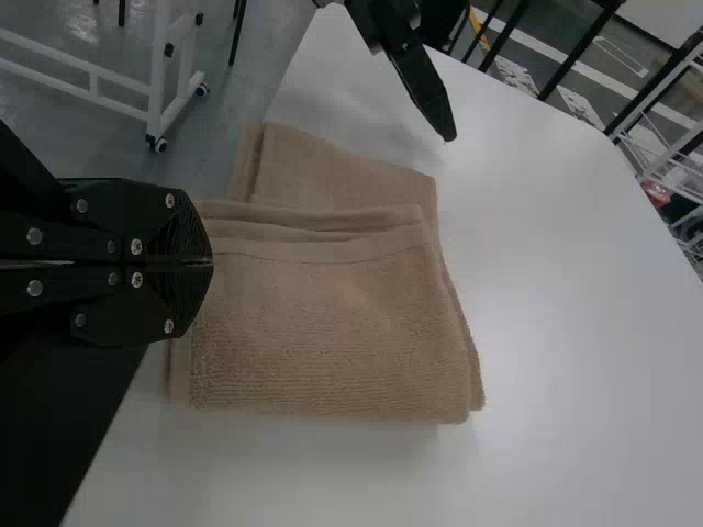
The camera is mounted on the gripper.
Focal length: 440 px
(1) Note to self: check how much farther the point at (x=450, y=147) is from the camera than the towel at (x=330, y=329). In centimetres, please. Leave out the unit.
Solution: 29.2
(2) Along the viewing direction, how far away is the point at (x=538, y=144)? In centimetres, please. Leave out the unit.
Solution: 67.0
(3) Say which is more distant from the camera: the point at (x=528, y=159) or the point at (x=132, y=480).
Solution: point at (x=528, y=159)
